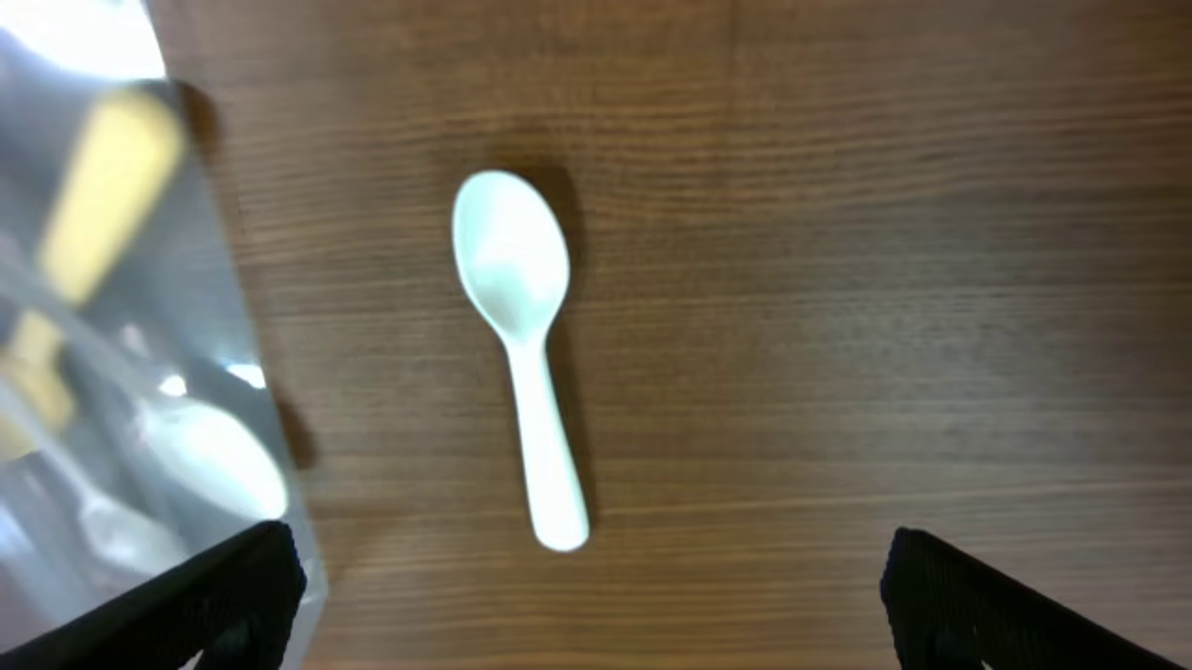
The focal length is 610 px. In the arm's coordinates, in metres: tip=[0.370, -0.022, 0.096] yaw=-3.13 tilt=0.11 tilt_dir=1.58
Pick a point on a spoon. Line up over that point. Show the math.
Spoon: at (511, 248)
Going straight down, the gripper lands at: (592, 266)
Offset right in the picture ≈ -0.023 m
Offset up in the picture ≈ 0.009 m
Picture right, in the arm's axes = (cos(yaw), sin(yaw)) = (cos(-3.13), sin(-3.13)) = (-1.000, -0.012)
Picture up, in the arm's axes = (-sin(yaw), cos(yaw)) = (0.012, -1.000)
Move = offset right * picture right + offset up * picture up = -0.023 * (-1.000, -0.012) + 0.009 * (0.012, -1.000) = (0.023, -0.009) m
Goal = tip + move = (0.370, -0.022) + (0.023, -0.009) = (0.393, -0.031) m
Distance to move = sqrt(0.023^2 + (-0.009)^2) = 0.025 m
Lined up before the move (within 0.02 m)? 0.025 >= 0.02, so no
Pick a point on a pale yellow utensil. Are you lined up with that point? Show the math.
Pale yellow utensil: at (131, 146)
Going straight down, the gripper lands at: (592, 266)
Offset right in the picture ≈ -0.123 m
Offset up in the picture ≈ 0.039 m
Picture right, in the arm's axes = (cos(yaw), sin(yaw)) = (cos(-3.13), sin(-3.13)) = (-1.000, -0.012)
Picture up, in the arm's axes = (-sin(yaw), cos(yaw)) = (0.012, -1.000)
Move = offset right * picture right + offset up * picture up = -0.123 * (-1.000, -0.012) + 0.039 * (0.012, -1.000) = (0.123, -0.038) m
Goal = tip + move = (0.370, -0.022) + (0.123, -0.038) = (0.493, -0.060) m
Distance to move = sqrt(0.123^2 + (-0.038)^2) = 0.129 m
Lined up (within 0.02 m)? 0.129 >= 0.02, so no
